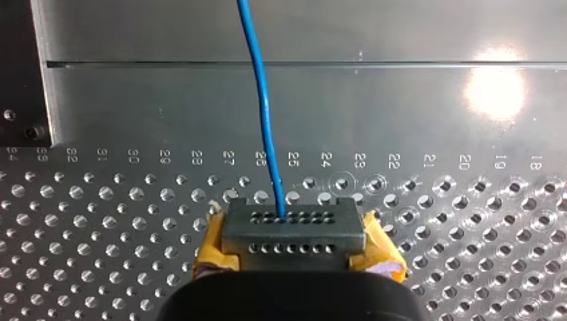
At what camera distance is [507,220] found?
24.3 centimetres

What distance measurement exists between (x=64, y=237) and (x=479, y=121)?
0.270 meters

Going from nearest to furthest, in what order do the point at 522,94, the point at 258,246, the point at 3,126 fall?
1. the point at 258,246
2. the point at 522,94
3. the point at 3,126

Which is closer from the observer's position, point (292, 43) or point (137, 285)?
point (292, 43)

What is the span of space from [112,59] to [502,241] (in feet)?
0.844

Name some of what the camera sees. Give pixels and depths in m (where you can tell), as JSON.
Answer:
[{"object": "grey perforated block", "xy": [290, 232], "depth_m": 0.116}, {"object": "blue cable", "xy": [264, 100]}]

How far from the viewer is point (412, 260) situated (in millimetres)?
254

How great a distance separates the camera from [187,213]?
259 millimetres

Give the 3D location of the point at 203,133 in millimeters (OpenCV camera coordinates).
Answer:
(-49, -23, 244)

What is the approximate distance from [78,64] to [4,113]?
5.6cm

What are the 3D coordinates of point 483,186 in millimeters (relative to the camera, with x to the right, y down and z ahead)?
(117, 9, 239)

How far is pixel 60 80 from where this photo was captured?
0.796 feet

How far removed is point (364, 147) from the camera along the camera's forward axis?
0.782ft

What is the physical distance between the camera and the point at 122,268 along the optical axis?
27.2 cm

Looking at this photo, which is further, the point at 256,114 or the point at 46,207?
the point at 46,207

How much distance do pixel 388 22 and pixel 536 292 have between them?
190mm

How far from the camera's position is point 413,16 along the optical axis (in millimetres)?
218

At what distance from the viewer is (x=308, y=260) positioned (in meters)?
0.117
